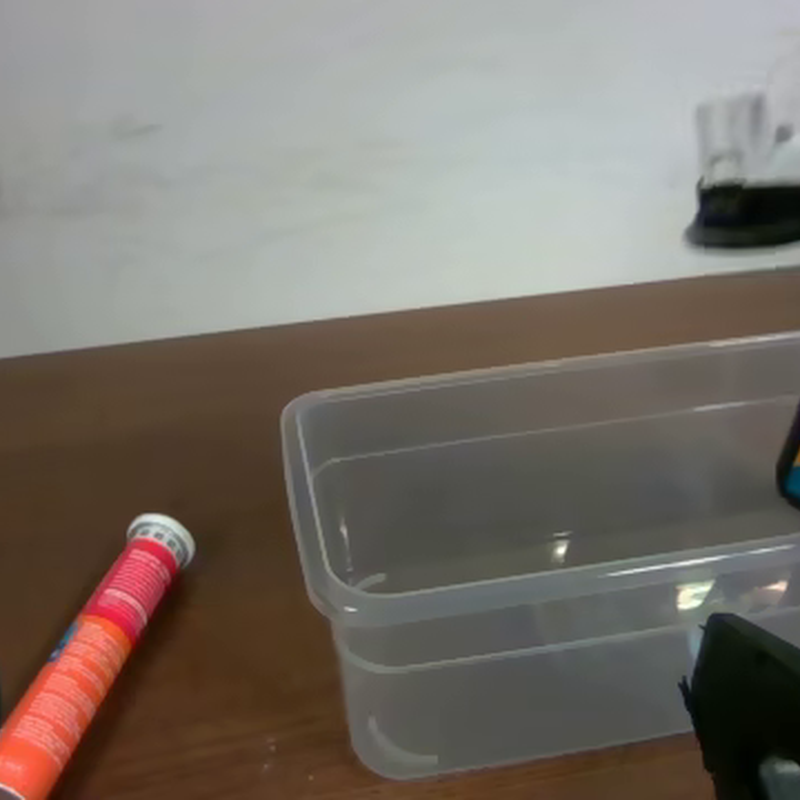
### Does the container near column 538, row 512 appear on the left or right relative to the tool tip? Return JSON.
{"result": "right"}

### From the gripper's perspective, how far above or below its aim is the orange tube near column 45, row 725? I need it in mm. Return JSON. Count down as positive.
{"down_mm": 149}

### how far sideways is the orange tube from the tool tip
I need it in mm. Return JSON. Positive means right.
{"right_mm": -111}

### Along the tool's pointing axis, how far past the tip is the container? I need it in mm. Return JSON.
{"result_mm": 230}

